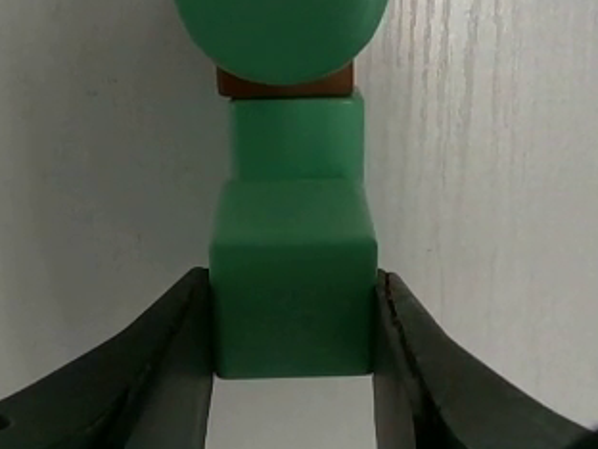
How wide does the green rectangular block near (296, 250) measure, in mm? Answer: 29
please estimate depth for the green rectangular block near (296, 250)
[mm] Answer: 131
